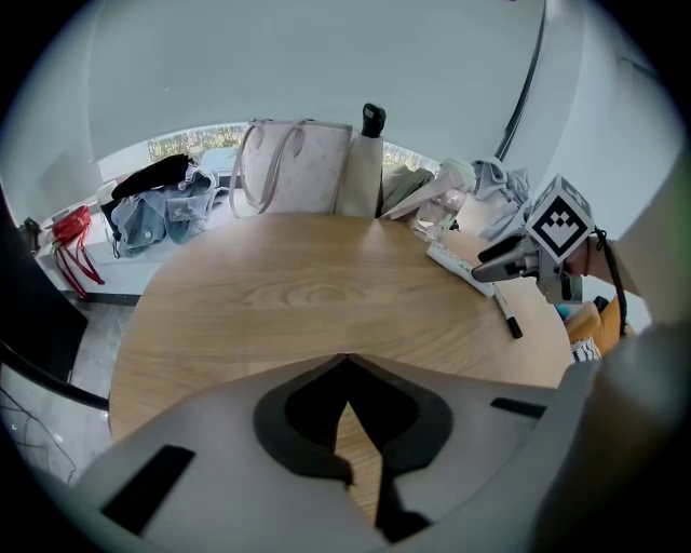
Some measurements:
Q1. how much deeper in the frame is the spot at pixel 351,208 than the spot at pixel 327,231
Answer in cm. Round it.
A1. 9 centimeters

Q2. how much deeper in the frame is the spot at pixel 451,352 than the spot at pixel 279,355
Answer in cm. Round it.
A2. 3 centimeters

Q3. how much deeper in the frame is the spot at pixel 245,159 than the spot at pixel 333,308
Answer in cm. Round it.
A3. 18 centimeters

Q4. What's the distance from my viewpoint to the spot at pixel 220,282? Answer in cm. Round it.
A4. 16 centimeters

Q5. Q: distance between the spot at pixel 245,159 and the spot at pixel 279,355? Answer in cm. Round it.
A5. 50 centimeters

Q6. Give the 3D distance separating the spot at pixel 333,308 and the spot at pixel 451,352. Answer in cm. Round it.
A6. 15 centimeters

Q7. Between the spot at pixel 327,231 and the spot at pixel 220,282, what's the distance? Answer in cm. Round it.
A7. 19 centimeters

